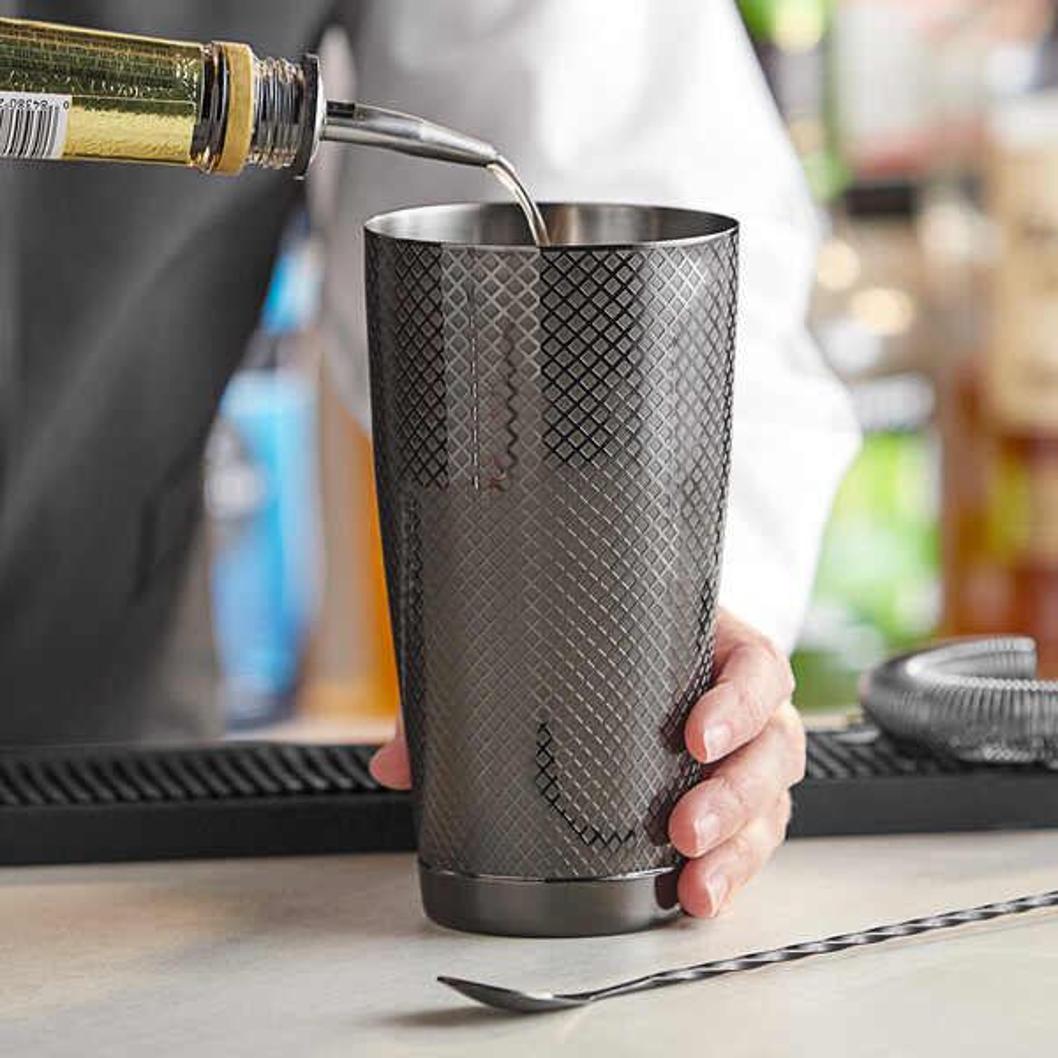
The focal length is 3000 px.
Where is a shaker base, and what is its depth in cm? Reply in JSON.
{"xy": [549, 903], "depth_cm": 74.3}
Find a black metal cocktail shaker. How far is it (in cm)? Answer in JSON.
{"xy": [552, 543], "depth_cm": 71.7}
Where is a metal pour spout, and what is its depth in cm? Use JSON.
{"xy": [402, 134], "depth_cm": 71.8}
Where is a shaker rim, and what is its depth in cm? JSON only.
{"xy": [579, 216], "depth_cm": 75.8}
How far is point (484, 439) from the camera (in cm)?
71.3
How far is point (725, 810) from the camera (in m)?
0.755
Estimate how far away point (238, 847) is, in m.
0.817
